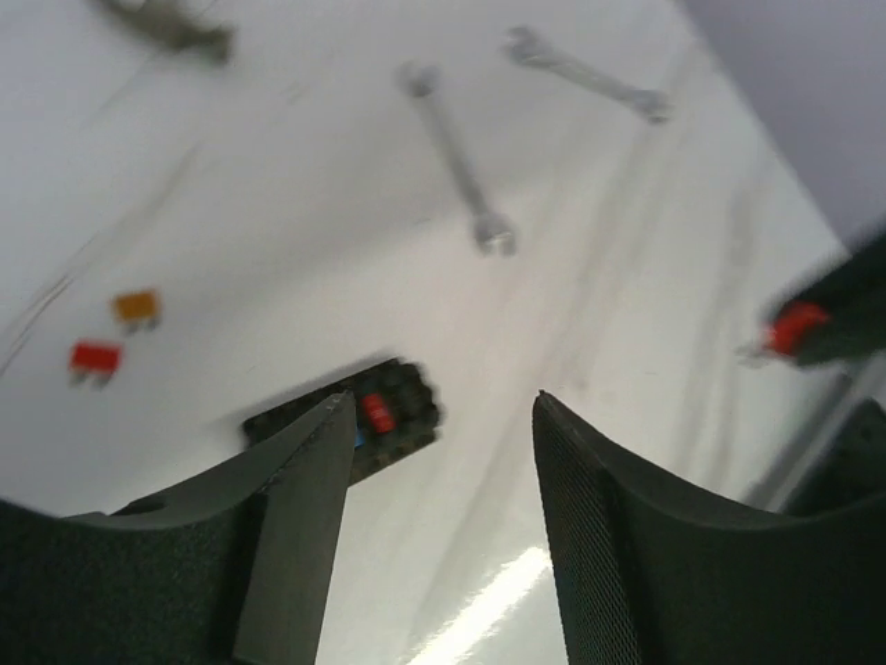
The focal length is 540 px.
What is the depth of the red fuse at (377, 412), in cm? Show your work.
Actual span ~ 2.0 cm
Endpoints: (368, 394), (387, 432)
Span in the image = sqrt((387 - 368)**2 + (432 - 394)**2) = 42 px
Depth = focal length * actual span / span in the image = 540 * 2.0 / 42 = 25.7 cm
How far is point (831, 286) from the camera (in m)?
0.131
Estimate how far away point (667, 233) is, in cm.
45.5
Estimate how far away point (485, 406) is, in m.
0.332
